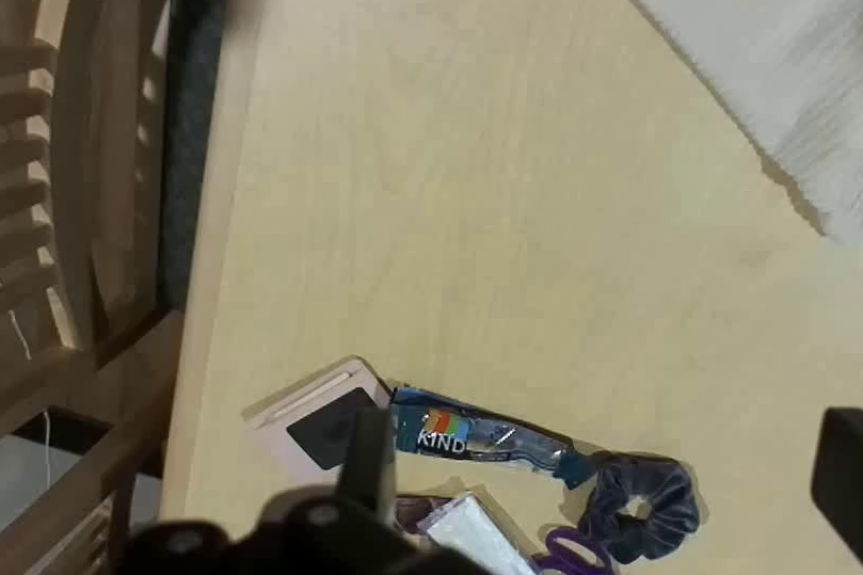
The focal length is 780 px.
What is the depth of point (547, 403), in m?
0.593
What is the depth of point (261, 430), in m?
0.623
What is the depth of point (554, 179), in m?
0.504
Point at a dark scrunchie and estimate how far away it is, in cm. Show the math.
Position in the image: (645, 477)
Edges: (592, 491), (695, 529)
Apparent span = √((695 - 592)² + (529 - 491)²) = 110 px
Real span ≈ 8.6 cm
Depth = focal length · real span / apparent span = 780 · 8.6 / 110 = 61.0 cm
